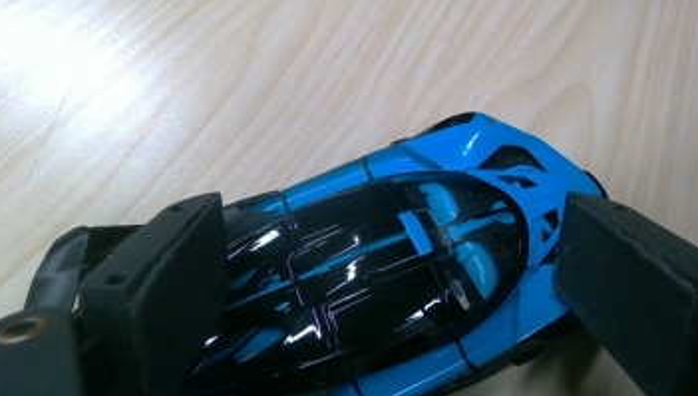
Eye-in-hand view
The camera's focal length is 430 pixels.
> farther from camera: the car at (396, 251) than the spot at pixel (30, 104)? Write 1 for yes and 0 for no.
0
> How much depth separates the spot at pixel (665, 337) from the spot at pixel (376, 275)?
about 1.0 inches
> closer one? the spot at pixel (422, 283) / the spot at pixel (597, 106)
the spot at pixel (422, 283)
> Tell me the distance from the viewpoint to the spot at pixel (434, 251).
about 3.7 inches
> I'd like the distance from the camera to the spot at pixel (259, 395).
about 3.2 inches
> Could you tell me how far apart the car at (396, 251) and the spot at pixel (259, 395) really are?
about 1.5 inches
